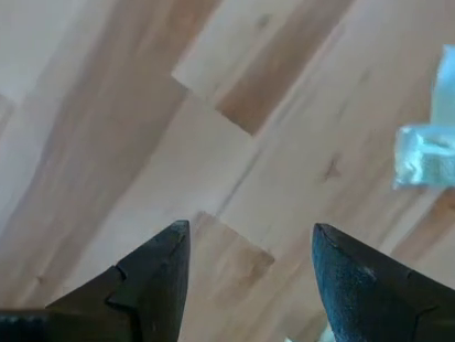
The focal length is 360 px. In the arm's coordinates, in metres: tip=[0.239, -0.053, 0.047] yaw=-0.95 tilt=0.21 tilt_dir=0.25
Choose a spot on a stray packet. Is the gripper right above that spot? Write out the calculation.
Stray packet: pixel (450, 156)
Going straight down, the gripper lands at: (237, 202)
Gap right in the image ≈ 0.095 m
Gap up in the image ≈ 0.021 m
Image right, in the arm's axes = (cos(yaw), sin(yaw)) = (cos(-0.95), sin(-0.95)) = (0.582, -0.813)
Image up, in the arm's axes = (-sin(yaw), cos(yaw)) = (0.813, 0.582)
Move = gap right × image right + gap up × image up = 0.095 × (0.582, -0.813) + 0.021 × (0.813, 0.582) = (0.072, -0.065) m
Goal = tip + move = (0.239, -0.053) + (0.072, -0.065) = (0.311, -0.118) m
Length of the move = √(0.072² + (-0.065)²) = 0.097 m
Lined up (within 0.02 m)? 0.097 ≥ 0.02, so no
